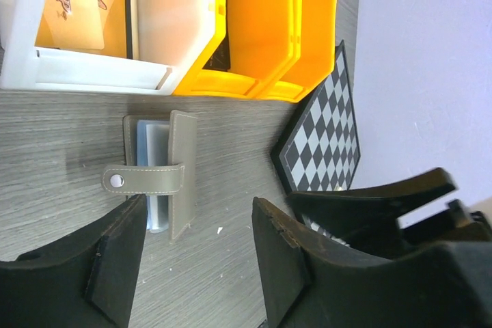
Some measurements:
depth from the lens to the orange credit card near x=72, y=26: 19.9 centimetres
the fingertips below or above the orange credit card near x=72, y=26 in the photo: below
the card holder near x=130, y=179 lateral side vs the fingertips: left
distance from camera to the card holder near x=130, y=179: 20.7 centimetres
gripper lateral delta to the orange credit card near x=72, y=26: left by 8.6 centimetres
